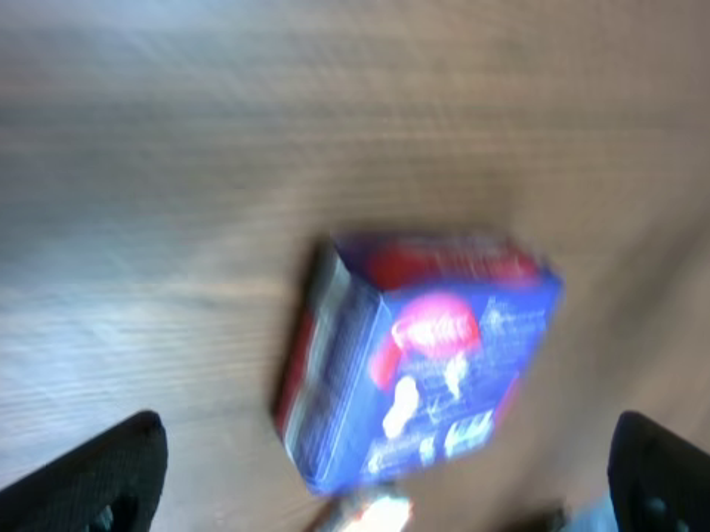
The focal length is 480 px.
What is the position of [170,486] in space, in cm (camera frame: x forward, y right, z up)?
(24.6, -9.3, -11.2)

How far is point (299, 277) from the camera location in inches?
8.80

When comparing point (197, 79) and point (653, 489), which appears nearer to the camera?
point (653, 489)

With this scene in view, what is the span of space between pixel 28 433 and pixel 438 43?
0.753 feet

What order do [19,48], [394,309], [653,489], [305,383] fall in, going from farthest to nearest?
[305,383]
[394,309]
[19,48]
[653,489]

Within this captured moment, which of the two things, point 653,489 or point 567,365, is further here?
point 567,365

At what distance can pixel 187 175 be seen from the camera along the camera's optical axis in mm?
177

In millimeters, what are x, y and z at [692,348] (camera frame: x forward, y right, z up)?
(576, 423, -103)

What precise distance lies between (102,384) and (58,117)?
10.7 centimetres

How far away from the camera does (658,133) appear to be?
31.6 cm

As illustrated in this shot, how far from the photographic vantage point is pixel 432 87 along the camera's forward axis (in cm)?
21.0

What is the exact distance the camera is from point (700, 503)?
0.060m

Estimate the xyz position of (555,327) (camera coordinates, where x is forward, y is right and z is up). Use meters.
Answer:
(0.370, 0.158, -0.048)

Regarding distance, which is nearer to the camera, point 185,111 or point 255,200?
point 185,111

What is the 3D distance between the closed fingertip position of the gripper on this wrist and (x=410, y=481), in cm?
30.8

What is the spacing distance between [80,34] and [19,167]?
0.146 ft

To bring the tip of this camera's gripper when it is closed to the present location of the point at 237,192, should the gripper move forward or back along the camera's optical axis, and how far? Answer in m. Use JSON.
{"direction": "forward", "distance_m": 0.095}

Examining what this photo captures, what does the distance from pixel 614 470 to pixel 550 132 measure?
0.219 metres

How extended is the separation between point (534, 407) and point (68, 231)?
0.387 metres

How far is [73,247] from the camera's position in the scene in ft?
0.557

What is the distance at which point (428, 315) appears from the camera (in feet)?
0.660

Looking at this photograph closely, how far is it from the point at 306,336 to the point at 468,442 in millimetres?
118

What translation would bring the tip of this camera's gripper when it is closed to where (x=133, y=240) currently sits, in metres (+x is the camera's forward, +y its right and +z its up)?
(0.084, -0.084, 0.043)

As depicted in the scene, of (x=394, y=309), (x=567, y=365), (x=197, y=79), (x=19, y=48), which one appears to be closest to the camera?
(x=19, y=48)

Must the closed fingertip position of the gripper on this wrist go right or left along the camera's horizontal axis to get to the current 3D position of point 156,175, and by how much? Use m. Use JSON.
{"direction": "left", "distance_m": 0.073}

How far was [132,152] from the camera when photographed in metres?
0.165

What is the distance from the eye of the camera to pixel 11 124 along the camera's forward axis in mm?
145
